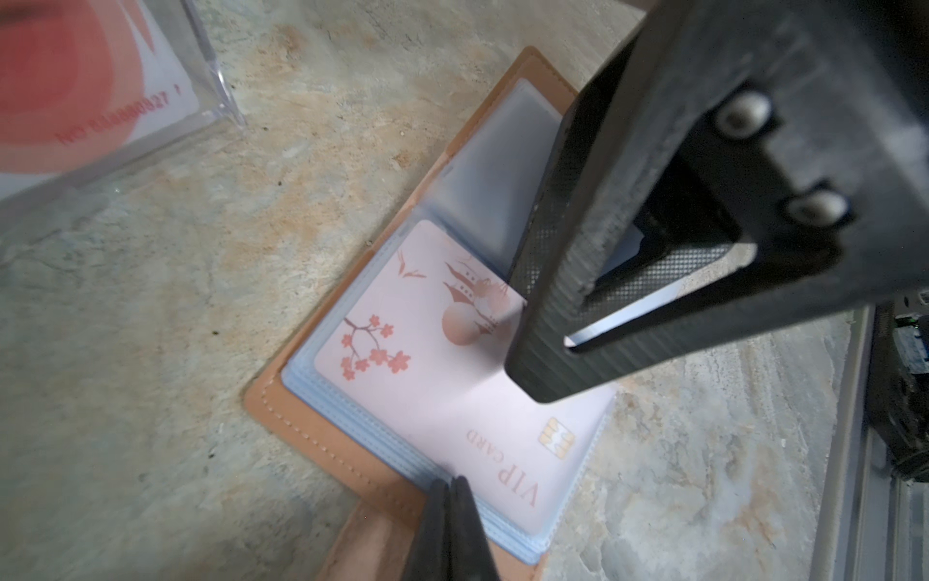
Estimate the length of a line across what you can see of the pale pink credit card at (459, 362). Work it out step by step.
Actual size ≈ 9.3 cm
Edge pixels: (366, 291), (583, 458)
Size in pixels = sqrt((583 - 366)^2 + (458 - 291)^2) = 274 px
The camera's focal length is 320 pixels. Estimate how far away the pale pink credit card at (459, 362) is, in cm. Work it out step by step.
Depth = focal length * actual size / size in pixels = 320 * 9.3 / 274 = 10.9 cm
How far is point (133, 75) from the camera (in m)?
0.085
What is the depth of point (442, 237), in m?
0.115
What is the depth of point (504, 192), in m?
0.136
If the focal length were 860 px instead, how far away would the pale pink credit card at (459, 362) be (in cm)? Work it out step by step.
Depth = focal length * actual size / size in pixels = 860 * 9.3 / 274 = 29.2 cm
